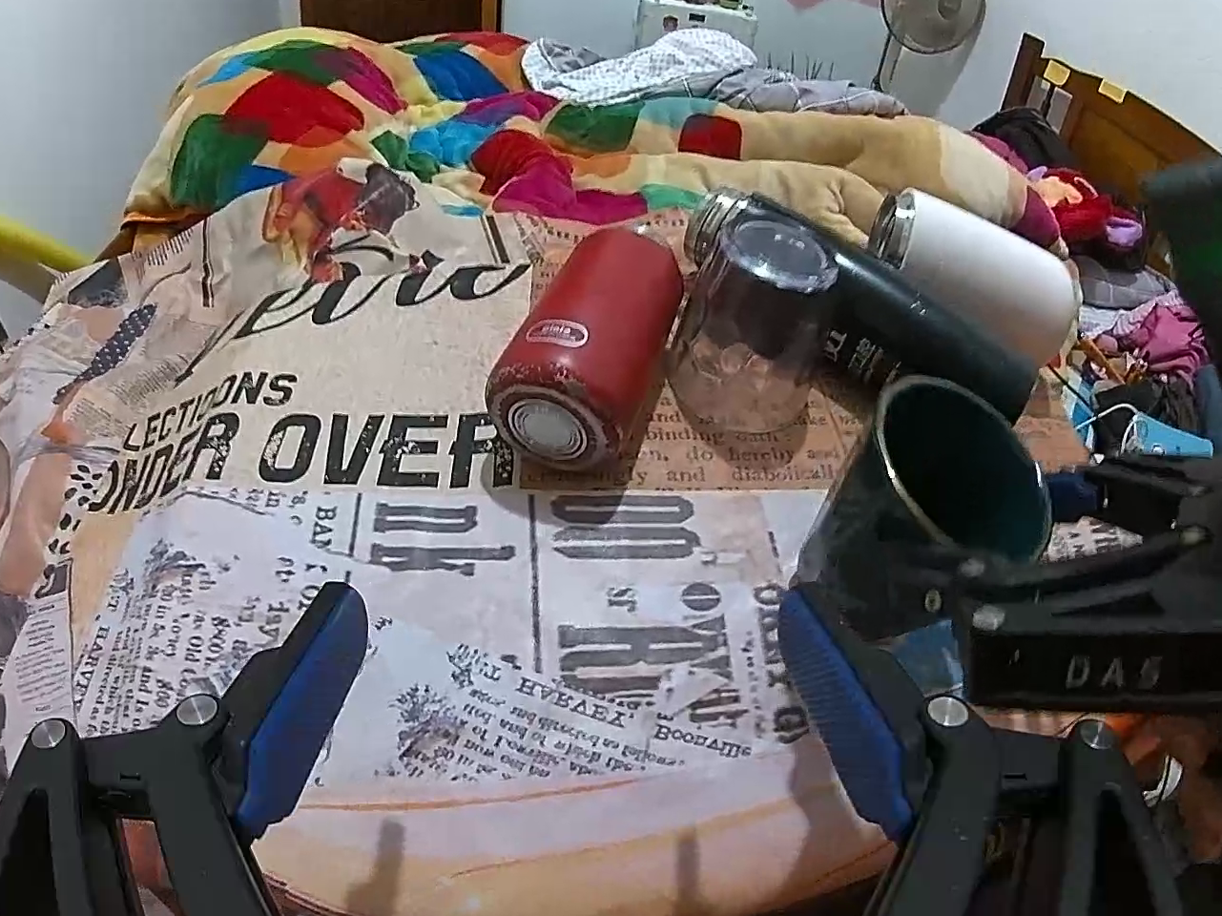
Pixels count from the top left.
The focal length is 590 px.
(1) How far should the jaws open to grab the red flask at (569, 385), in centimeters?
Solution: 5.6 cm
